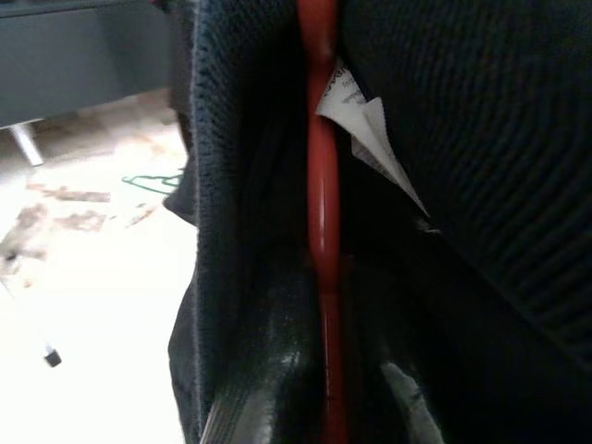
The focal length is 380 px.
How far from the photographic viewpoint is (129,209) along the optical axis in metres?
1.059

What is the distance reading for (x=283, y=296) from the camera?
0.214 ft

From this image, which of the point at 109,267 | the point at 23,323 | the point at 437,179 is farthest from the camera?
the point at 109,267

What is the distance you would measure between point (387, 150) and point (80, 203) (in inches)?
46.78

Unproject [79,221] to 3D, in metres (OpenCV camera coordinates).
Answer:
(-0.612, 0.003, 1.024)

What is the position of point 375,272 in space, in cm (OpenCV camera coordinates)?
(1.5, 1.0, 7.2)

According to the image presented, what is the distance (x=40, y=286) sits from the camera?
896 millimetres

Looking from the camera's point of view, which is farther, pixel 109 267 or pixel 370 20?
pixel 109 267

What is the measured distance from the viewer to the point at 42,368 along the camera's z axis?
775mm

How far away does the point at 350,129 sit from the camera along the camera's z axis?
8.1cm

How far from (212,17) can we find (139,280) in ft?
3.111

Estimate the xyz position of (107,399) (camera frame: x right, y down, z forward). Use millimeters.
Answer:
(-385, 359, 740)

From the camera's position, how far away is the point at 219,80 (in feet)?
0.210

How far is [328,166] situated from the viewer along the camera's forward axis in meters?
0.089

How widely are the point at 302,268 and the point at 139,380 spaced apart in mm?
834

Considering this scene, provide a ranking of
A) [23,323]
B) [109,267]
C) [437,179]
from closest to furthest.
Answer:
[437,179], [23,323], [109,267]

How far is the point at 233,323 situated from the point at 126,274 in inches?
37.36

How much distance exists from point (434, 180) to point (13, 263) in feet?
3.787

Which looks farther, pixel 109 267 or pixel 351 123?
pixel 109 267

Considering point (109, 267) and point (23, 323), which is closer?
point (23, 323)

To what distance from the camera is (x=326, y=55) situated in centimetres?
8.5

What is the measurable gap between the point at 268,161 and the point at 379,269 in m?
0.038

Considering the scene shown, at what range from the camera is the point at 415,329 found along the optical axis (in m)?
0.060
